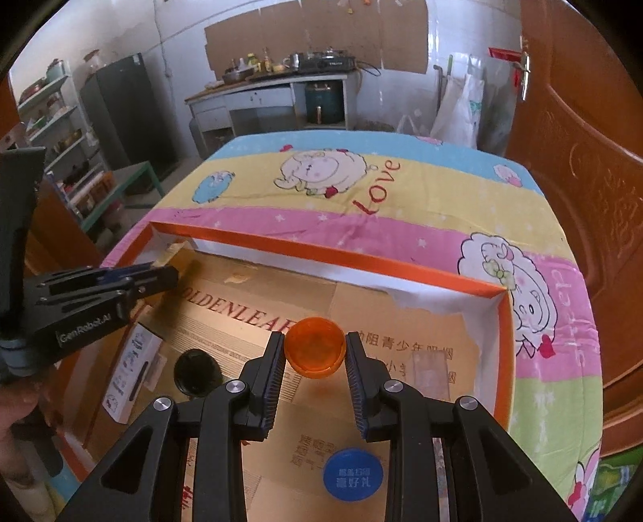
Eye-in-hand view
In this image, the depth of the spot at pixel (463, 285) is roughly 5.1 inches.
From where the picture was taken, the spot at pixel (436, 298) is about 5.6 inches away.
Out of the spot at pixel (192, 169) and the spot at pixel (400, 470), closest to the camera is the spot at pixel (400, 470).
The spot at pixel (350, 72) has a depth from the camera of 42.1 inches.
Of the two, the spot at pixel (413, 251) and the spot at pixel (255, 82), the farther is the spot at pixel (255, 82).
